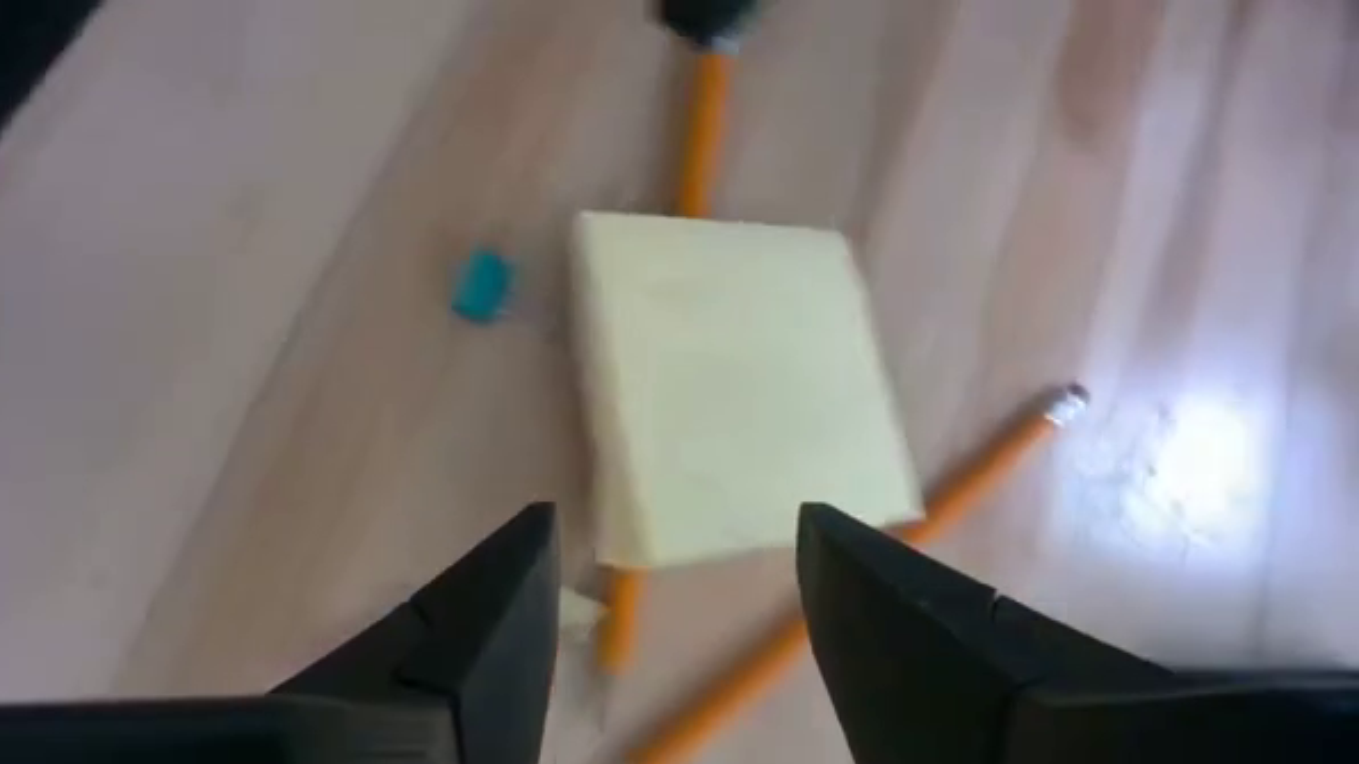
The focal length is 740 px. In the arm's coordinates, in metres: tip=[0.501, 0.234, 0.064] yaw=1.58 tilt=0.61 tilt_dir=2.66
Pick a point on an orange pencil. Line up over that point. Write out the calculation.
Orange pencil: at (662, 756)
Spot straight below the gripper: (594, 539)
Gap right in the image ≈ 0.021 m
Gap up in the image ≈ -0.049 m
Image right, in the arm's axes = (cos(yaw), sin(yaw)) = (cos(1.58), sin(1.58)) = (-0.009, 1.000)
Image up, in the arm's axes = (-sin(yaw), cos(yaw)) = (-1.000, -0.009)
Move = gap right × image right + gap up × image up = 0.021 × (-0.009, 1.000) + (-0.049) × (-1.000, -0.009) = (0.049, 0.021) m
Target = tip + move = (0.501, 0.234) + (0.049, 0.021) = (0.550, 0.255) m
Distance to move = √(0.049² + 0.021²) = 0.053 m
Lined up already (within 0.02 m)? 0.053 ≥ 0.02, so no
